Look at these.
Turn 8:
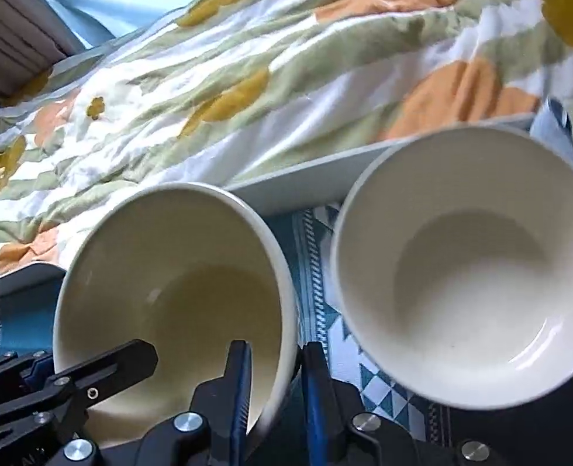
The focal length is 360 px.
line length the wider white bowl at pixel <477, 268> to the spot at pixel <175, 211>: 14 cm.
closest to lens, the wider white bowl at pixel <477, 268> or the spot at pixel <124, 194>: The wider white bowl at pixel <477, 268>.
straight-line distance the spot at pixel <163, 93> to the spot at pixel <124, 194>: 24 cm.
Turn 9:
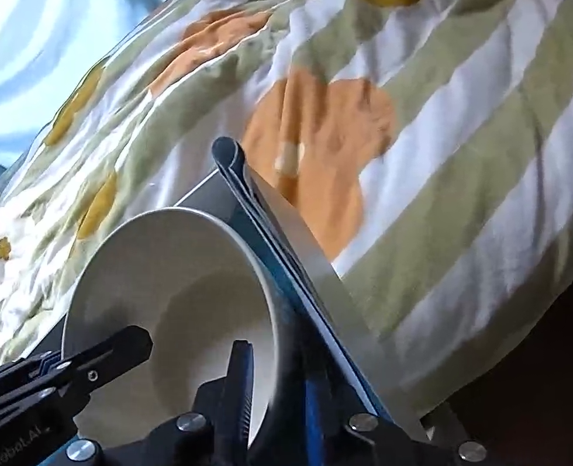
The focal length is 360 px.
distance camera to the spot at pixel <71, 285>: 49 cm.
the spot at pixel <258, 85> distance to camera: 49 cm.
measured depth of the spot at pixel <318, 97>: 44 cm.
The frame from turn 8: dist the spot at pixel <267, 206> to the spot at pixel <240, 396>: 14 cm.
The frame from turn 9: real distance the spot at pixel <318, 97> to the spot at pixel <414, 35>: 16 cm.
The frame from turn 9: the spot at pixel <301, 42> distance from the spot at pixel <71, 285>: 50 cm.
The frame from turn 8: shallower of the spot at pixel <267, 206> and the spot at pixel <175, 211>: The spot at pixel <175, 211>.
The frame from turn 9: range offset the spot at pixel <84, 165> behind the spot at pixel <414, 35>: 26 cm.
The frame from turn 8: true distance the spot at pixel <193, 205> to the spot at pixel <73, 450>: 11 cm.
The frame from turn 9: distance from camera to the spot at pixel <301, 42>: 46 cm.
